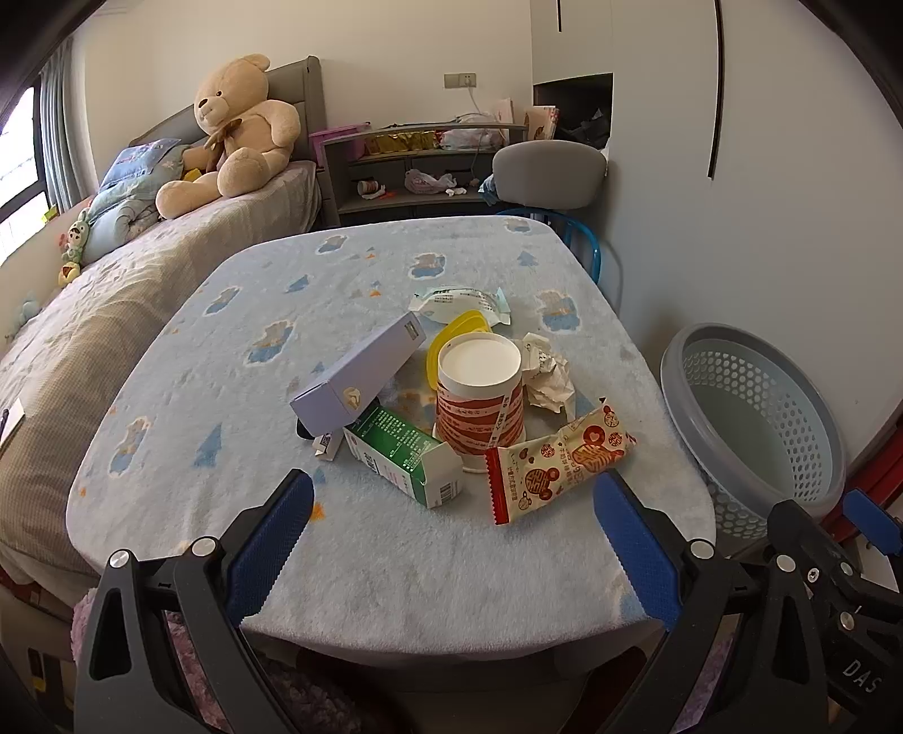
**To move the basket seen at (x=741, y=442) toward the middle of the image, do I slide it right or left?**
Left.

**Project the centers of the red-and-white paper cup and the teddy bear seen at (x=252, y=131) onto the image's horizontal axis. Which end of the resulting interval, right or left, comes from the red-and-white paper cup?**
Right.

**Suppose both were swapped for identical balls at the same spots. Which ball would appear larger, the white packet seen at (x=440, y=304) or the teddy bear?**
The white packet.

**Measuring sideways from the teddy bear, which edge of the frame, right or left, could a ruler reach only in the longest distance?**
Right.

